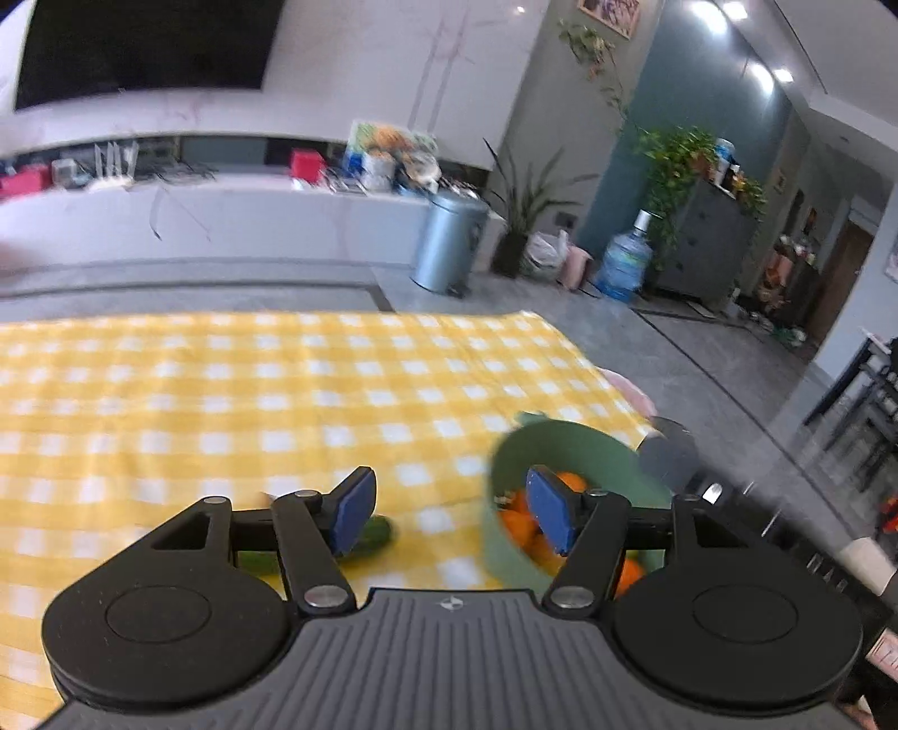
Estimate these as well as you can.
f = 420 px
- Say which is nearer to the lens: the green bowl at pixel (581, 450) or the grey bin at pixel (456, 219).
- The green bowl
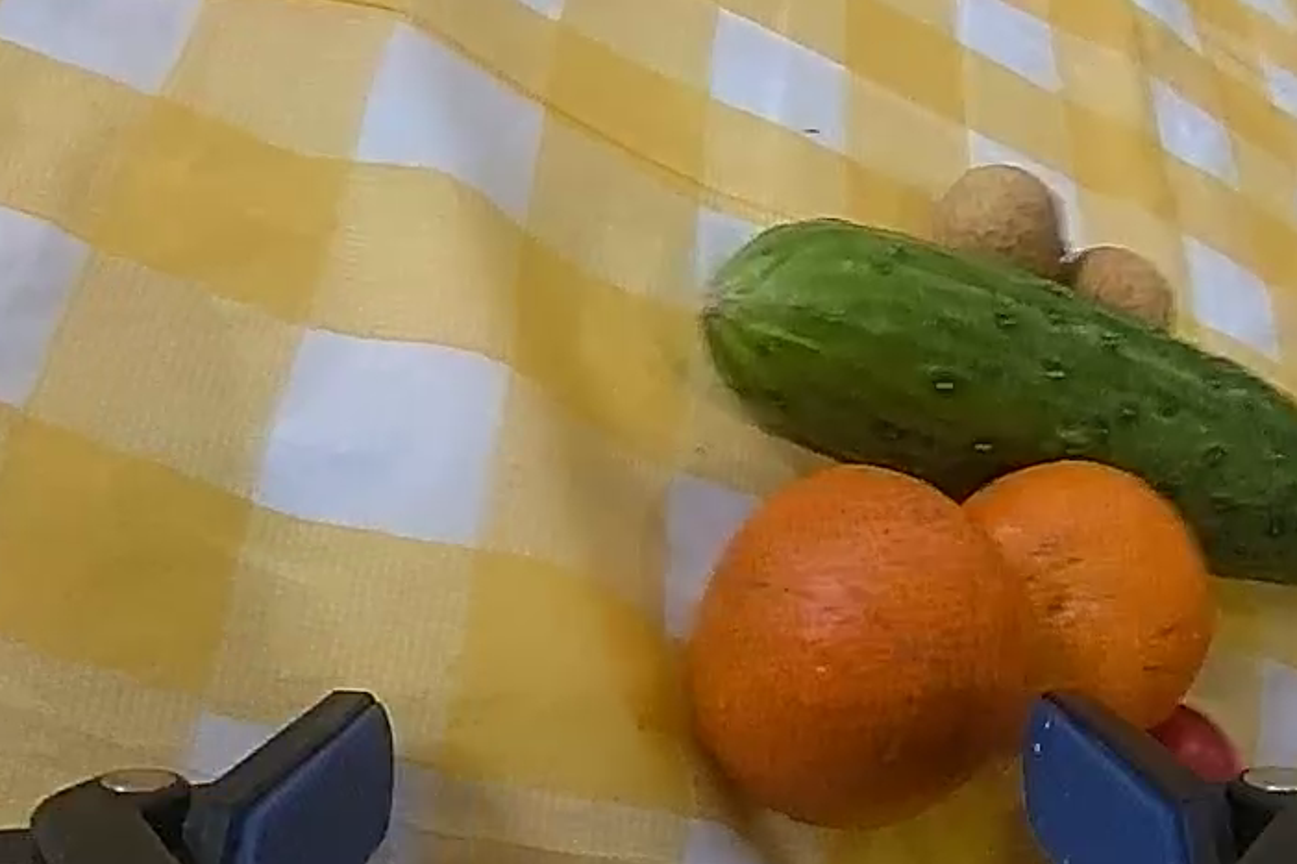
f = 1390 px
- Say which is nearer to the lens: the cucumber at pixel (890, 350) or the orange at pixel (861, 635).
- The orange
